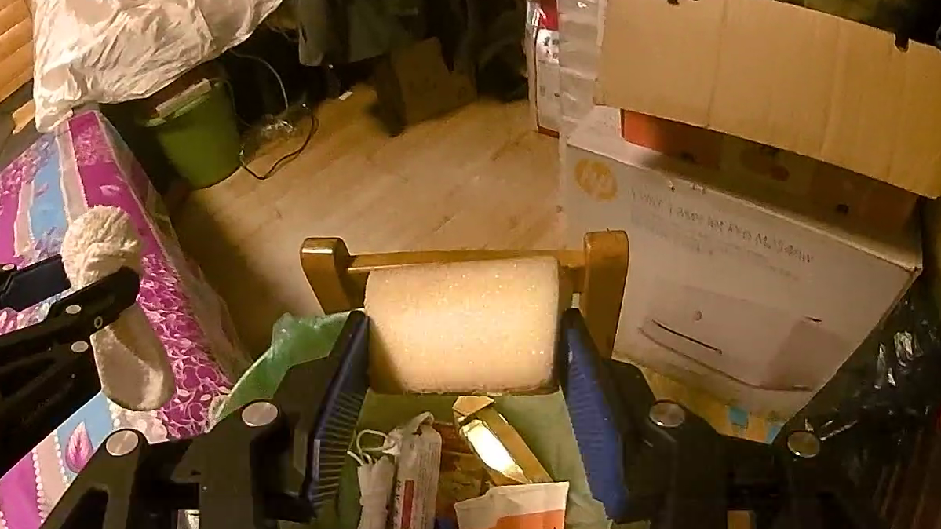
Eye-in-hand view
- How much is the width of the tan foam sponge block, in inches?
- 1.8 inches
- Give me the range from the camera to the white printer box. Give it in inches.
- 22.2 inches
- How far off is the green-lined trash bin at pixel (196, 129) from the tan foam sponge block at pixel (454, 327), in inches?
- 56.9 inches
